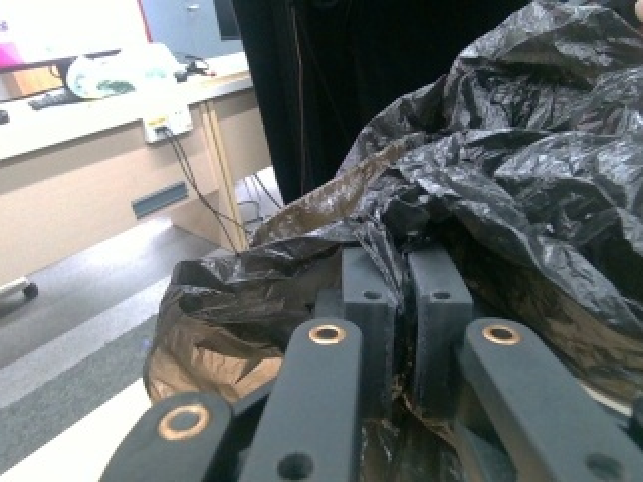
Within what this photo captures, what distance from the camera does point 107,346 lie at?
1.546 meters

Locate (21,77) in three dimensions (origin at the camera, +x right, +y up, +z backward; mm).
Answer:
(-1101, 602, -1652)

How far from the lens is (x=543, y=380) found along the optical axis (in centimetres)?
6.2

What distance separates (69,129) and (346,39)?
0.948m

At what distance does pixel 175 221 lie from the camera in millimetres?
2285

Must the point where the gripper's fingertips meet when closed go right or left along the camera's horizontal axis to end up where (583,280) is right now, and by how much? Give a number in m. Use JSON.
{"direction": "right", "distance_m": 0.045}

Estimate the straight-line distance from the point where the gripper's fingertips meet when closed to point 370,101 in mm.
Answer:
1585

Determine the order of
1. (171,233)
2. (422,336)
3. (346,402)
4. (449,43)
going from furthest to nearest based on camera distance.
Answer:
(171,233), (449,43), (422,336), (346,402)

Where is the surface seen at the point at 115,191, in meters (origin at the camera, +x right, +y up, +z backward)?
(-0.700, 0.168, -1.522)

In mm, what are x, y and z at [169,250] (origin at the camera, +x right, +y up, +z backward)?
(-715, -43, -2104)

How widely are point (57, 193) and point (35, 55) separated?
55.2 cm

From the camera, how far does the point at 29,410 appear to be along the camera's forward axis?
1341 millimetres

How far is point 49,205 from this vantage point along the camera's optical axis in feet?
4.561

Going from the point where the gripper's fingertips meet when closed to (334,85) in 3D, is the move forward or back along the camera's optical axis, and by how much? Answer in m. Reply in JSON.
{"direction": "forward", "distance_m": 1.458}

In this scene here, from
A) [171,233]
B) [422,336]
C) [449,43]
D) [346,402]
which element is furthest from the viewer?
[171,233]

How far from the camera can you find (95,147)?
4.716 ft

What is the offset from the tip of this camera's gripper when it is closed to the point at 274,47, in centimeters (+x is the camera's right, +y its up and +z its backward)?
(-16.6, 63.2, -129.8)

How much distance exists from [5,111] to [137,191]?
44.7 centimetres

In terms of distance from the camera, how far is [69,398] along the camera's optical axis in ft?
4.467

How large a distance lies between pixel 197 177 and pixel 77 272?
2.564 ft

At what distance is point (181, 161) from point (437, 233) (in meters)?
1.667

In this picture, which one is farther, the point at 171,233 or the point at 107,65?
the point at 171,233

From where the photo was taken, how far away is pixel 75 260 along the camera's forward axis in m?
2.116

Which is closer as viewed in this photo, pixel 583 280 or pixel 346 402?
pixel 346 402

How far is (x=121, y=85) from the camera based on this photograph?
155.5cm

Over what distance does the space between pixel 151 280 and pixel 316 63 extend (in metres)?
1.117

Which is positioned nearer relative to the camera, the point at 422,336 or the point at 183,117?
the point at 422,336
